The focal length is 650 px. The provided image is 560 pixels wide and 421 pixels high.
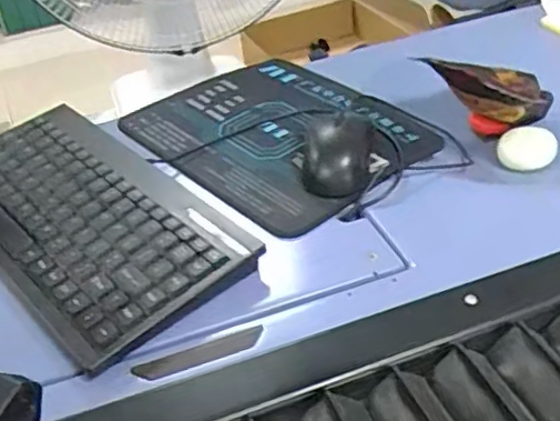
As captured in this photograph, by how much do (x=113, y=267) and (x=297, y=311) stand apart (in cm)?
13.1

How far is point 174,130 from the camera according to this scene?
2.021 feet

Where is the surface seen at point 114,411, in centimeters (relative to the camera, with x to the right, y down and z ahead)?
(-9.7, 11.8, 37.9)

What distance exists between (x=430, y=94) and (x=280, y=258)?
1.100ft

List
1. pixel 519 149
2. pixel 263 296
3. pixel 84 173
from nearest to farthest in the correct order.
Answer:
pixel 263 296
pixel 84 173
pixel 519 149

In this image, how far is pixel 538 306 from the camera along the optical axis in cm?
44.0

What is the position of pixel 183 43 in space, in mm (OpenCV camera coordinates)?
(-157, -271, 1047)

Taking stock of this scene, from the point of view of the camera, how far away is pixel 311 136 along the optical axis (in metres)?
0.56

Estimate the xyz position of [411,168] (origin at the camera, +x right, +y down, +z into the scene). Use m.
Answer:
(0.112, -0.036, 0.556)

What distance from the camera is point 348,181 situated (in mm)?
533

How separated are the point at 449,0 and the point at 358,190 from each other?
1.10m

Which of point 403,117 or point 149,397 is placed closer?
point 149,397

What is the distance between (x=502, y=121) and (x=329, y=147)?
19.3cm

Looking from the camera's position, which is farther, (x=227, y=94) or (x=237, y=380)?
(x=227, y=94)

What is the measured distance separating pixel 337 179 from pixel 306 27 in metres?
0.89

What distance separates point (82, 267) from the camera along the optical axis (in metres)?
0.45

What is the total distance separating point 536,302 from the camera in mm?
442

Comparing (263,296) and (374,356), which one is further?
(263,296)

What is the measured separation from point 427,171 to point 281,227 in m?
0.14

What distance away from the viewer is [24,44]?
103.85 inches

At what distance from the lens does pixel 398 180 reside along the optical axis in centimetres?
54.0

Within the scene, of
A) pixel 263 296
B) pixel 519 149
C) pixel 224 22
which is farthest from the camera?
pixel 224 22

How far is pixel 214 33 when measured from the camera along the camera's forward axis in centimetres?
105.2
